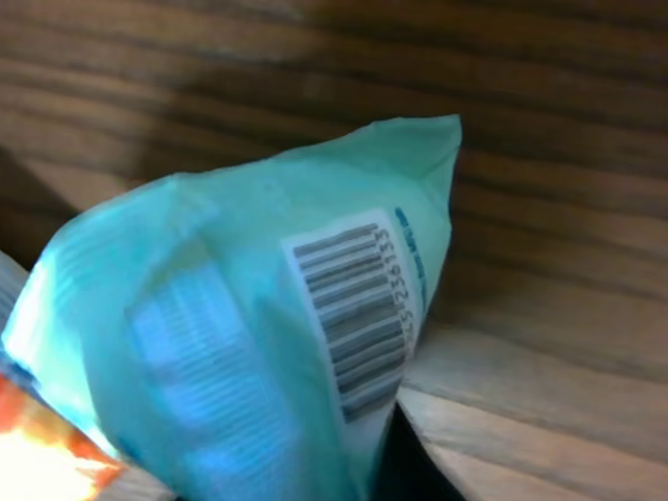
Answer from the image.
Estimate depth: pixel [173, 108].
3.2 in
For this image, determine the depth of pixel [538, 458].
4.2 in
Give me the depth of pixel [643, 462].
4.1 in
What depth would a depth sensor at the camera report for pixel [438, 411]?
4.1 in
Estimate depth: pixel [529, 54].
2.9 in
